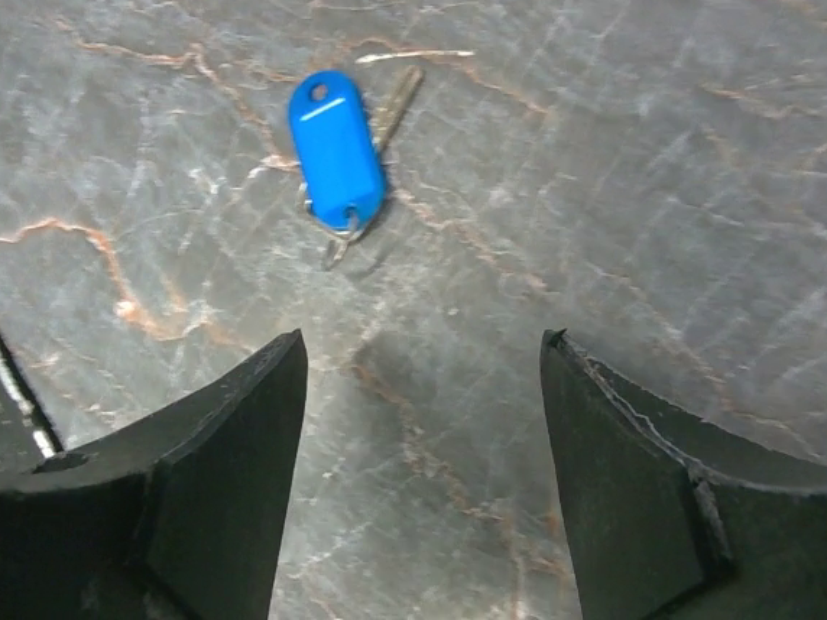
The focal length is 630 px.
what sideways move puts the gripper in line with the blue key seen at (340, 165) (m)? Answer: Approximately 0.023 m left.
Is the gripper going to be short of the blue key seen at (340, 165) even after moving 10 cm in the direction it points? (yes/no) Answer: no
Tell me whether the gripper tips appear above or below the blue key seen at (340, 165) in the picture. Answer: In the picture, the gripper tips are below the blue key seen at (340, 165).
